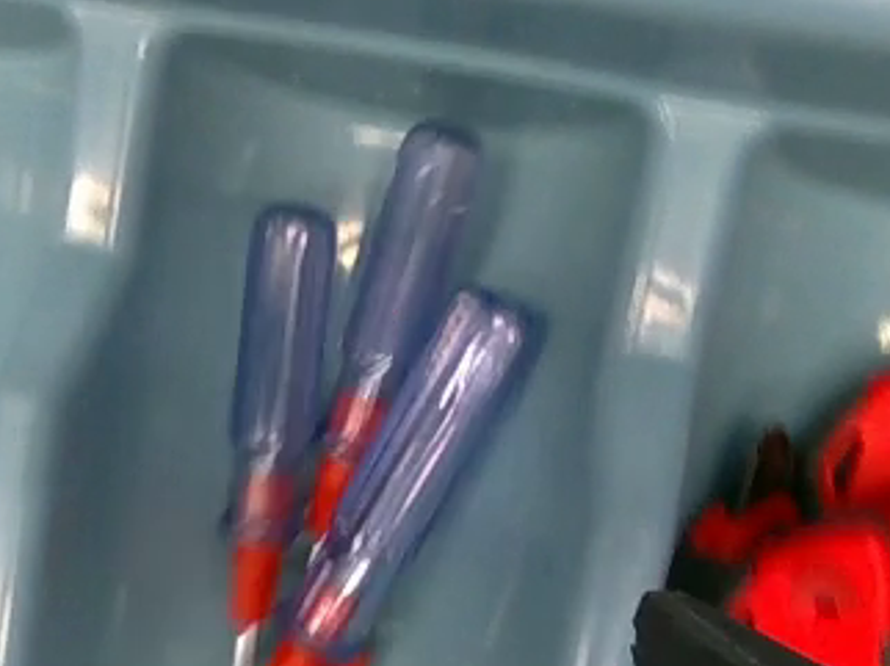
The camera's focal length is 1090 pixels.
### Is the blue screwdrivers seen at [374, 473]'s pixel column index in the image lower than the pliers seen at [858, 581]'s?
yes

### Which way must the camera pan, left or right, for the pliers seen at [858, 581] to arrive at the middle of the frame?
right

